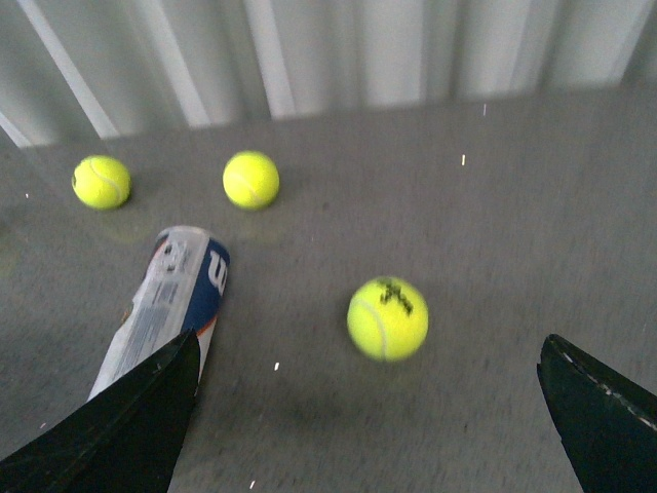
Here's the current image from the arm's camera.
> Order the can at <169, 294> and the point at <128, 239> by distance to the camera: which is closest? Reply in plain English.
The can at <169, 294>, by the look of it.
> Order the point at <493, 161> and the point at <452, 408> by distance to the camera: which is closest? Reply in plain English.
The point at <452, 408>, by the look of it.
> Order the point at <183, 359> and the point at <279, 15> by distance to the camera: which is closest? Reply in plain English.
The point at <183, 359>, by the look of it.
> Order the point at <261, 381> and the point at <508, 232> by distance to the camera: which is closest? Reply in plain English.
The point at <261, 381>, by the look of it.
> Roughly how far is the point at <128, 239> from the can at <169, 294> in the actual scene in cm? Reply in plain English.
19.9 cm
